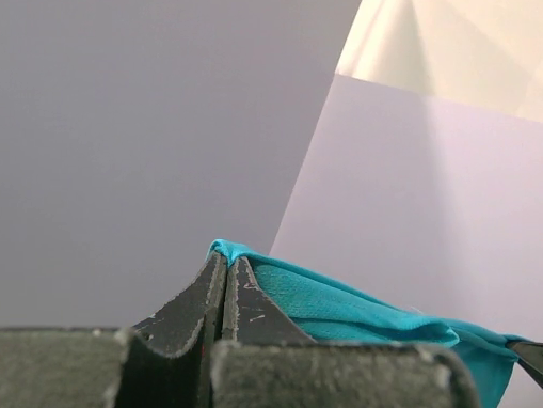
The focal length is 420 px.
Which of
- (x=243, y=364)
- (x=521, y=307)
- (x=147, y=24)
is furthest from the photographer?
(x=521, y=307)

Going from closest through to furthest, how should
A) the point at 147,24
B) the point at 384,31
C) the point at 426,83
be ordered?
the point at 147,24, the point at 426,83, the point at 384,31

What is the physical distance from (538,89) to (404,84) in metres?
0.28

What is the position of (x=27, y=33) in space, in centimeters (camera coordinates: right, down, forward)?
(-35.9, -25.0, 59.1)

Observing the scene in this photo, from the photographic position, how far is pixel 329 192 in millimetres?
1080

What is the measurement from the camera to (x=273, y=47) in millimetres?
921

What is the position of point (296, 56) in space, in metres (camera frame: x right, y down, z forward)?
(0.056, -0.343, 0.977)

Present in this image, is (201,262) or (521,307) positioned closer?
(521,307)

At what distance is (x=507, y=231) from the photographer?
80.6 centimetres

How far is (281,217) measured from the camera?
1.16 meters

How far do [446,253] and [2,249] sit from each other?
2.751ft

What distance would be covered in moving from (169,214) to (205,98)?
10.04 inches

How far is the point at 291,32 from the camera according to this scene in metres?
0.94

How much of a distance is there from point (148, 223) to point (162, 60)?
328 millimetres

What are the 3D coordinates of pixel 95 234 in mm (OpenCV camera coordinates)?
(-341, 59, 787)

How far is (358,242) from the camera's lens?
1.01 meters

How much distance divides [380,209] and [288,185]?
261mm

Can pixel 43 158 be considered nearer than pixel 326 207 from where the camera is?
Yes

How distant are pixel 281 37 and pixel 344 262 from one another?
1.773 feet

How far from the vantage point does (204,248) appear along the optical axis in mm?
1000

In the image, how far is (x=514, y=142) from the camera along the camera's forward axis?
2.679 ft

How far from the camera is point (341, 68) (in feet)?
3.80

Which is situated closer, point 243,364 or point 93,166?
point 243,364
